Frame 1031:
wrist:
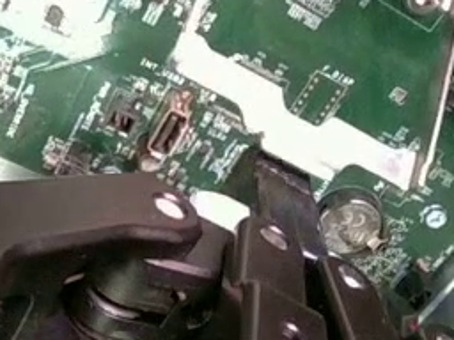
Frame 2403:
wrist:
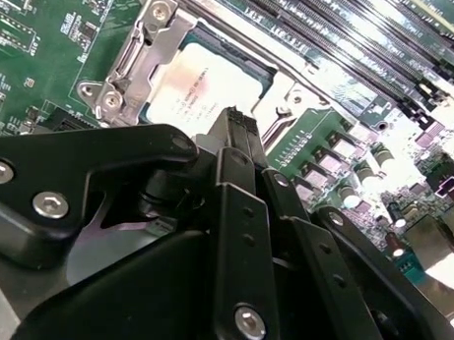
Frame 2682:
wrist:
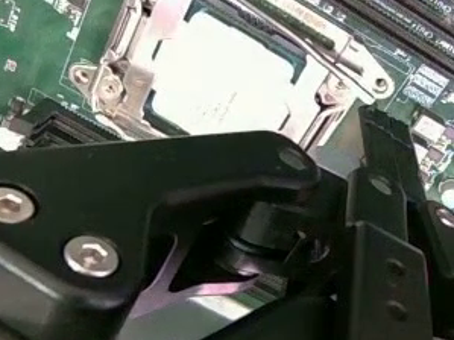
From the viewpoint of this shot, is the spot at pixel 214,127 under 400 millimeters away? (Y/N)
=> Y
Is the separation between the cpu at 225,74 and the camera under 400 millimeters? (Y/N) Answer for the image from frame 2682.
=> Y
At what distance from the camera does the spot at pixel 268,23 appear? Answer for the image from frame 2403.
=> 160 millimeters
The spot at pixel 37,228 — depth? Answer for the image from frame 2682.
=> 77 millimeters
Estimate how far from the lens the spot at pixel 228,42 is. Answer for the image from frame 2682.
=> 202 millimeters
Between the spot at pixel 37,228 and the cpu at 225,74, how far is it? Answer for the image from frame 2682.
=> 139 millimeters
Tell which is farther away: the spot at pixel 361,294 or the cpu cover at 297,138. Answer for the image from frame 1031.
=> The cpu cover at 297,138
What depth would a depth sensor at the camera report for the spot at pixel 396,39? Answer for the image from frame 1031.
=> 193 millimeters
